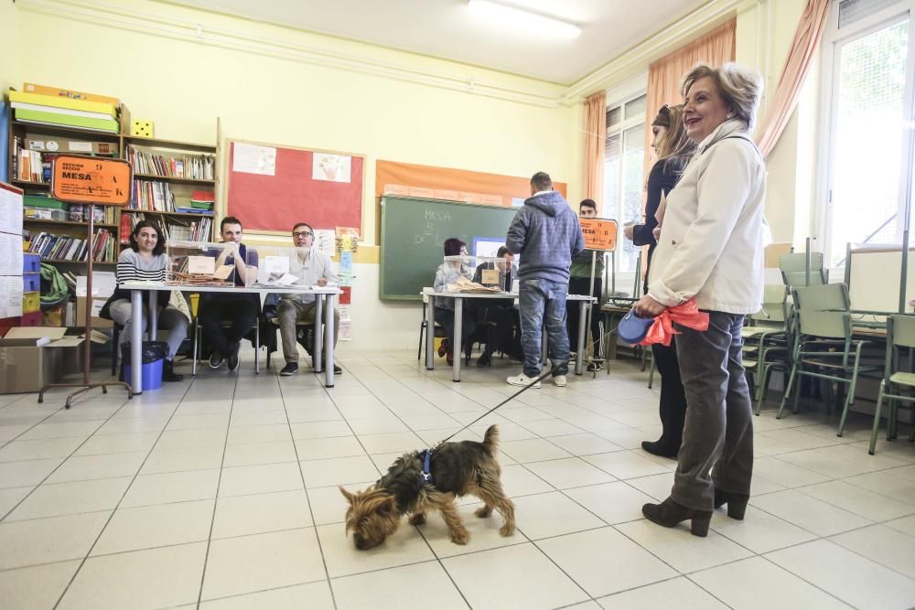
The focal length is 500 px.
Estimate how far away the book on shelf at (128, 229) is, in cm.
455.1
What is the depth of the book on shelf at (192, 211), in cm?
474.6
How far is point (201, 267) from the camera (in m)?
3.291
